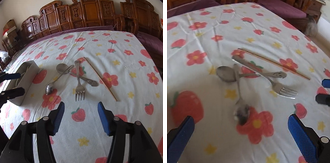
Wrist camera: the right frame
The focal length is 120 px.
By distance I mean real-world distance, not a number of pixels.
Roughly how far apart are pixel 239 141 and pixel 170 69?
0.757 ft

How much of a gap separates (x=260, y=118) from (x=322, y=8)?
1.818 metres

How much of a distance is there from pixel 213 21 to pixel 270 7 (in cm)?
62.5

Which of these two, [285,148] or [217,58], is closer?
[285,148]

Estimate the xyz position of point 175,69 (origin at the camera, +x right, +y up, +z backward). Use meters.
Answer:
(-0.177, 0.031, -0.242)

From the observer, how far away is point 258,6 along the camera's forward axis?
0.551 metres

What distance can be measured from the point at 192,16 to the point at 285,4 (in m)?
1.020

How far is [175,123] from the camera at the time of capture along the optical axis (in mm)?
174

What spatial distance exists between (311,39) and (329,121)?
5.244 ft

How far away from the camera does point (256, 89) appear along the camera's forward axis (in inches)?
9.52

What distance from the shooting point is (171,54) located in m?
0.269

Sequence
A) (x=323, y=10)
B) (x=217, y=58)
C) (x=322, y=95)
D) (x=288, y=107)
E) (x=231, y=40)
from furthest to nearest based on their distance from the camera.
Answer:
(x=323, y=10) → (x=231, y=40) → (x=217, y=58) → (x=288, y=107) → (x=322, y=95)

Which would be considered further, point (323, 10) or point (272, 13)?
point (323, 10)

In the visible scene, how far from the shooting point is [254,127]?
19.5cm

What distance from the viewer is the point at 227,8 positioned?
48.8 centimetres

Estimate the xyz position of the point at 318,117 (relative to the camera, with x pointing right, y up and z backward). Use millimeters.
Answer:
(161, -80, -222)

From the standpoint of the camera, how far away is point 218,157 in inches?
6.15

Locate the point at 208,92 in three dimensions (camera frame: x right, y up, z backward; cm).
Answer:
(-8.0, -2.2, -22.2)

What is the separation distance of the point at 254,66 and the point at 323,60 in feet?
0.870

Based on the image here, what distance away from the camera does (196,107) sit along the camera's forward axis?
7.88 inches

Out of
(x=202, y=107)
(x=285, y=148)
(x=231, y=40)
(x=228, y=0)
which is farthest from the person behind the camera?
(x=228, y=0)

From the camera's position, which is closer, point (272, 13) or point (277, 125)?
point (277, 125)

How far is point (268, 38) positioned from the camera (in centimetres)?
35.9
